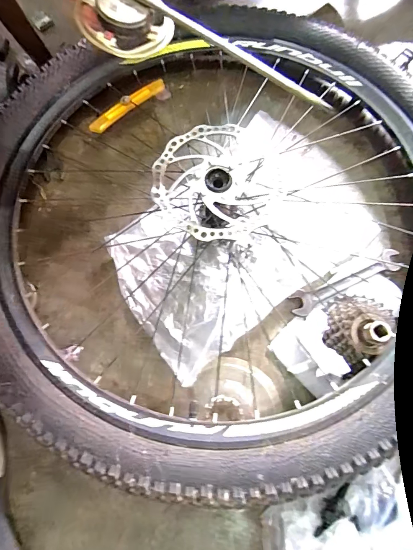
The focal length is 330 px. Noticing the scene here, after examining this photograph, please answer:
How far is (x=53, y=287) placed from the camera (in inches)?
17.80

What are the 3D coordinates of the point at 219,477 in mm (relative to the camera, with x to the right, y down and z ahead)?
(12, 188, 311)

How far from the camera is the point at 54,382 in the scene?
13.95 inches

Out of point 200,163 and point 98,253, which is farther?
point 98,253

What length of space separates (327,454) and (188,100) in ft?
1.708

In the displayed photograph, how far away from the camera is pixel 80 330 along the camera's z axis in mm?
432

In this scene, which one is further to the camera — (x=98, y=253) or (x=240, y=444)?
(x=98, y=253)

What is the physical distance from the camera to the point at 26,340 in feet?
1.221

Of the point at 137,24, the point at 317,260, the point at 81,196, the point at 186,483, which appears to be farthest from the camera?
the point at 81,196

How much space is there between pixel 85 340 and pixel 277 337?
0.804ft

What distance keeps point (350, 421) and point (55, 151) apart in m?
0.532

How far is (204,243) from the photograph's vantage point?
1.512 ft

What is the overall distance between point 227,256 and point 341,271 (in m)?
0.152

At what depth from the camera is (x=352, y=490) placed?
35.4cm

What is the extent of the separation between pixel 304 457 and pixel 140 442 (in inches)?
6.20

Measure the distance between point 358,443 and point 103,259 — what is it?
36.7 cm

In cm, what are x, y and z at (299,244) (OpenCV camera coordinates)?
(11.9, -3.9, 42.8)

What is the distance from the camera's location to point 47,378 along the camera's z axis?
0.354 metres

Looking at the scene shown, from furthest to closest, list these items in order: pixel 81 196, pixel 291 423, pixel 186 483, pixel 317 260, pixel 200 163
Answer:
pixel 81 196
pixel 317 260
pixel 200 163
pixel 291 423
pixel 186 483

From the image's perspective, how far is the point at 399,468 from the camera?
36.9 centimetres

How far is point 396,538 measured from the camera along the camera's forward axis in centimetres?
33.4

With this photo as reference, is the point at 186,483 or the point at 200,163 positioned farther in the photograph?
the point at 200,163

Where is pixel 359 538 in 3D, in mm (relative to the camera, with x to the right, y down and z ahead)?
(158, 271, 344)
